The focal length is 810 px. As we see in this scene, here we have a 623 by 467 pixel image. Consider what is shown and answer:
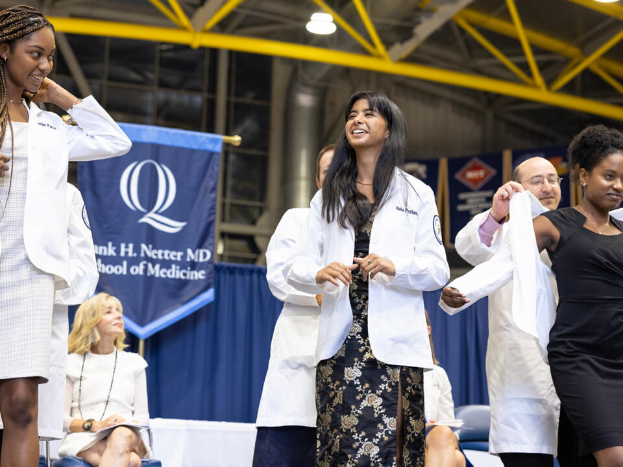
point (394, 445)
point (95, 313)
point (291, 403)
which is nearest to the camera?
point (394, 445)

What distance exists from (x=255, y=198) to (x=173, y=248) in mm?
6049

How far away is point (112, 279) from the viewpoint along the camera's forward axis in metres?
5.22

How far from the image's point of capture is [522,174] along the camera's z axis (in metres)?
3.21

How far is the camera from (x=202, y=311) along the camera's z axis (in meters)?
5.71

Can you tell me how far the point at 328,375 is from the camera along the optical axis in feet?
7.42

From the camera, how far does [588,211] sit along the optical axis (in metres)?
2.65

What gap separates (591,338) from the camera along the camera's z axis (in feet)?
8.02

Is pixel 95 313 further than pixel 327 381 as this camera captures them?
Yes

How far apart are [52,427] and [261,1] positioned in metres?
8.55

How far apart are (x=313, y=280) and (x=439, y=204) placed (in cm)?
877

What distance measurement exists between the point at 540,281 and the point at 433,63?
9.13 metres

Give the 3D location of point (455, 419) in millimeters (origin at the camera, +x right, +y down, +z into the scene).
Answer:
(806, 1043, 4534)

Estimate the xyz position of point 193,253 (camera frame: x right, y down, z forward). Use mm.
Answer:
(-796, 133, 5412)

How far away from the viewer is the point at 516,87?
9744 millimetres

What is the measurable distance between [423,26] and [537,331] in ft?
22.6

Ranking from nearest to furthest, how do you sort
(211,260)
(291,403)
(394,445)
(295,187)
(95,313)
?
(394,445)
(291,403)
(95,313)
(211,260)
(295,187)

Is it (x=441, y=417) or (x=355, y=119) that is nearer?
(x=355, y=119)

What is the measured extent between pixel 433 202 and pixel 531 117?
10754mm

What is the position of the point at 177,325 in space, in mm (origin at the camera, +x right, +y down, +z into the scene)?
(-936, 646, 5621)

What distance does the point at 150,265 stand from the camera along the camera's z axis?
5.29 metres

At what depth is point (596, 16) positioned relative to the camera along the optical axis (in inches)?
403

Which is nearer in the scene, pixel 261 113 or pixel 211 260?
pixel 211 260
